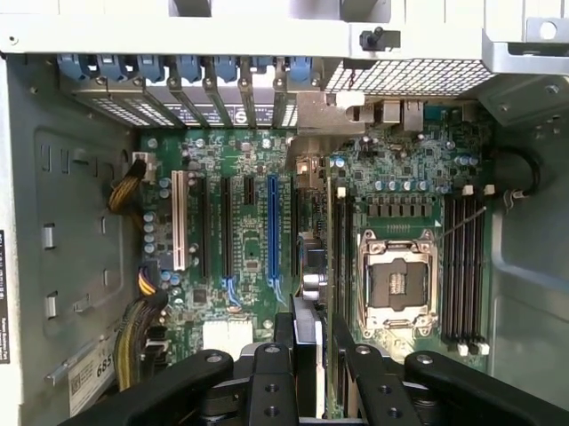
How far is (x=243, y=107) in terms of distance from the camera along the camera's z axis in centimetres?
24.3

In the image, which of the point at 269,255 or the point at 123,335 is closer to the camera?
the point at 123,335

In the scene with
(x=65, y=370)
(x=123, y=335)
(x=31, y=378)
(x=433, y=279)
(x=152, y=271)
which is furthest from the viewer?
(x=433, y=279)

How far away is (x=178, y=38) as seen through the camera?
15.8 centimetres

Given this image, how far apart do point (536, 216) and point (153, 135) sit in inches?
12.88

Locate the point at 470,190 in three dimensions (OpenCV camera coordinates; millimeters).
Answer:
(164, -23, 308)

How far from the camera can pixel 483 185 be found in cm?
32.5

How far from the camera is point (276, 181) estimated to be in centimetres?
31.2

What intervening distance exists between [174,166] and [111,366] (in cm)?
16.8

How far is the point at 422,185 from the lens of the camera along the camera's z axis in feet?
1.033

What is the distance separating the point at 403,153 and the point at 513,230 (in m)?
0.119

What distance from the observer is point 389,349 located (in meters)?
0.329

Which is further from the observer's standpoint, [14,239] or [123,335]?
[123,335]

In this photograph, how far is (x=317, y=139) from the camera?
132mm

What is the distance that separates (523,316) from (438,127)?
17.8 centimetres

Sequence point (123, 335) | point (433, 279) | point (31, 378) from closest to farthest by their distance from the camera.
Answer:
1. point (31, 378)
2. point (123, 335)
3. point (433, 279)

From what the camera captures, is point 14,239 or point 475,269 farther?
point 475,269

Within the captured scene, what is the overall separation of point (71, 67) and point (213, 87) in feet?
0.242

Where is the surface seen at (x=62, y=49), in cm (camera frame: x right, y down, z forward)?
(-10.0, -7.5, 15.6)

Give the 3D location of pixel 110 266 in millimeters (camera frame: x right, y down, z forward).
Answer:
(-132, 38, 264)

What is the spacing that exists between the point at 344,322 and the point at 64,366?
17.0 centimetres

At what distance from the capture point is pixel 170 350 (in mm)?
318

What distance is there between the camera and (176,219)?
29.8cm
